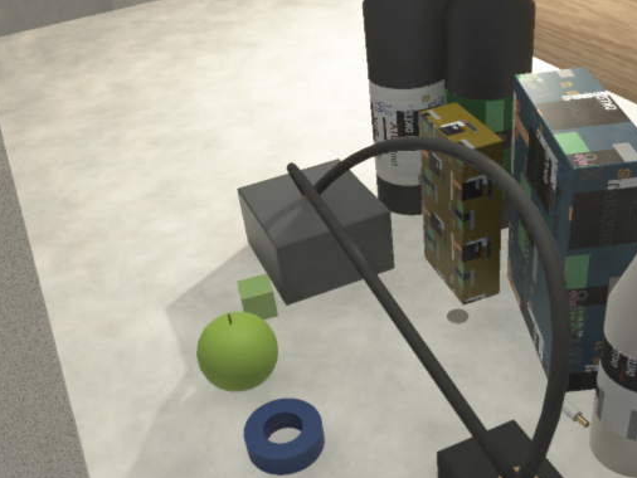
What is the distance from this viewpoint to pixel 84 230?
3.004 ft

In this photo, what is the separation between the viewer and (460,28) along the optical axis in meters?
0.704

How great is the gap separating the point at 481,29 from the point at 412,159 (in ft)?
0.562

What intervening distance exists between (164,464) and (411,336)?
0.234 m

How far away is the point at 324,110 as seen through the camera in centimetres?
112.2

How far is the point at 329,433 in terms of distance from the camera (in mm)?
610

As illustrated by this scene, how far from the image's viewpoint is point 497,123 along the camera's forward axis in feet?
2.442

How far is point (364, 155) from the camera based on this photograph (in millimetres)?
694

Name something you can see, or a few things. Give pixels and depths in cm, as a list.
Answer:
- box (578, 203): 51.0 cm

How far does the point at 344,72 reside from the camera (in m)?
1.233

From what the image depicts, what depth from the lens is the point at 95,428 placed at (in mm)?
645

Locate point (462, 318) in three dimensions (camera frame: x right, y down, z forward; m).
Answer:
(0.136, 0.075, 0.702)

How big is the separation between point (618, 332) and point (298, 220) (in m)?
0.345

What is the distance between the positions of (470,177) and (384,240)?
0.140 m

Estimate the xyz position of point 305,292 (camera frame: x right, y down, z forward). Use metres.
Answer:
(-0.013, 0.053, 0.750)
